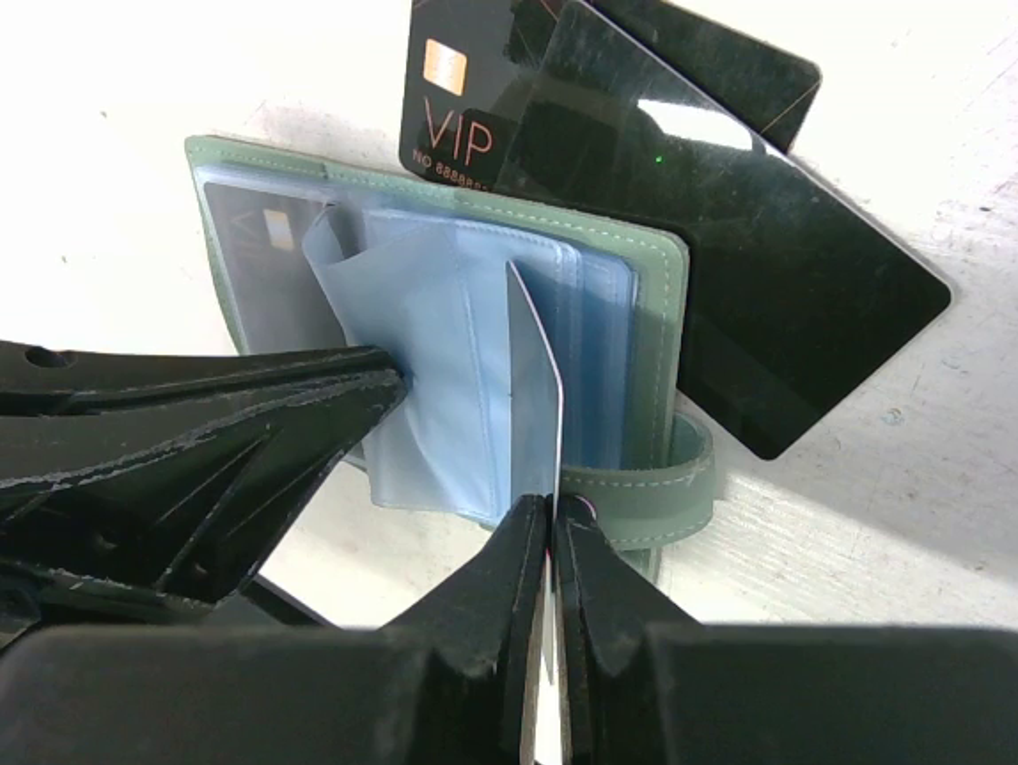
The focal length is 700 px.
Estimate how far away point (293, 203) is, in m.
0.184
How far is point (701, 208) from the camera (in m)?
0.132
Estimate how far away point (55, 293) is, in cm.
31.6
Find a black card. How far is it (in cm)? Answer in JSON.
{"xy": [806, 297], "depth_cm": 12.9}
